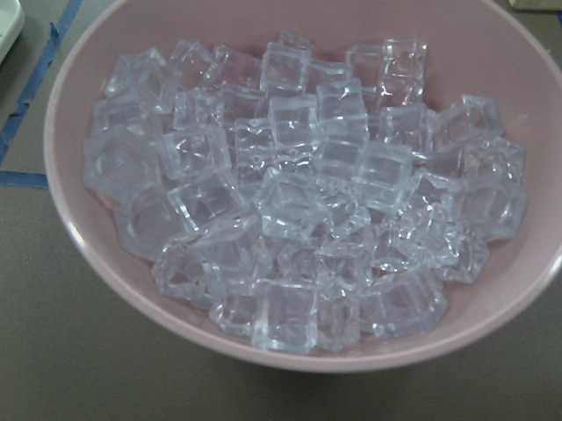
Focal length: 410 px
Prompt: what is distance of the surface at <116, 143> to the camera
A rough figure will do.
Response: Approximately 0.16 metres.

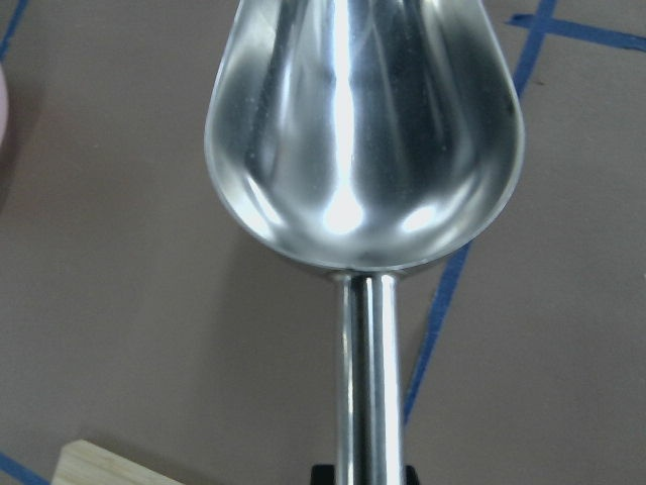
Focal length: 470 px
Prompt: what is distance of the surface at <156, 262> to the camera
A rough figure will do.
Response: Approximately 0.32 metres.

